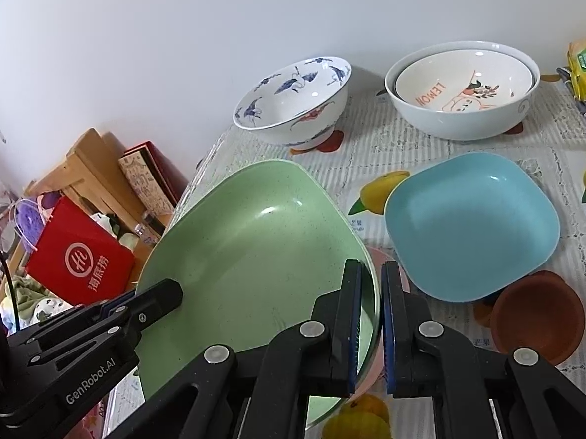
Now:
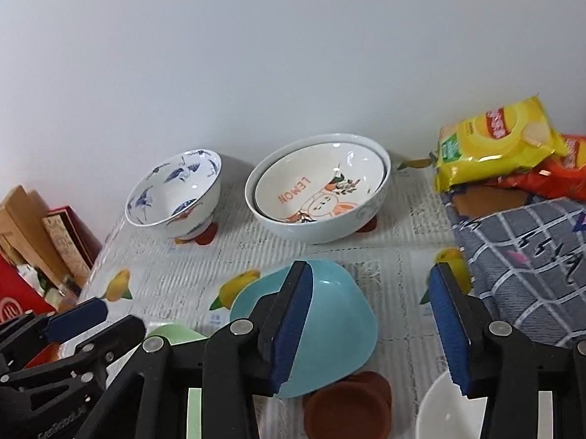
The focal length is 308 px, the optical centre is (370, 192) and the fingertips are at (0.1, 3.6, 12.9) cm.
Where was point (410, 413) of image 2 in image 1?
out of view
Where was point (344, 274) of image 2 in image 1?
[514, 167]
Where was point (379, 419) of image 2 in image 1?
[570, 318]
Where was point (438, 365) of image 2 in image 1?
out of view
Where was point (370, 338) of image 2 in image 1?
[551, 233]
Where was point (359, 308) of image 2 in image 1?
[534, 203]
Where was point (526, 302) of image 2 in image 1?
out of view
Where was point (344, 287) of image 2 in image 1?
[513, 182]
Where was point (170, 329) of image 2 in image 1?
[292, 242]
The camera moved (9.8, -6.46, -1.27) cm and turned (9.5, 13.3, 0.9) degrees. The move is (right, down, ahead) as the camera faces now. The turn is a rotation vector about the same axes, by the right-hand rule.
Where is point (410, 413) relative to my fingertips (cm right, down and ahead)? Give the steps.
Same point in image 1: out of view, so can't triangulate
Estimated depth ≈ 21.9 cm
Right of the camera ≈ 3.5 cm
Down from the camera ≈ 19.7 cm
Offset = (right, down, depth) − fingertips = (3.5, 19.7, 21.9) − (0.1, 3.6, 12.9) = (3.4, 16.1, 9.0) cm
Between the fingers? no
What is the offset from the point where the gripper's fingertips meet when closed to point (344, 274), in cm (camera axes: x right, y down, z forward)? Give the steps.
Same point in image 1: (514, 167)
Lens distortion: too large to triangulate
Estimated depth ≈ 31.5 cm
Right of the camera ≈ -2.8 cm
Down from the camera ≈ 8.7 cm
Offset = (right, down, depth) − fingertips = (-2.8, 8.7, 31.5) − (0.1, 3.6, 12.9) = (-2.9, 5.1, 18.6) cm
Between the fingers? no
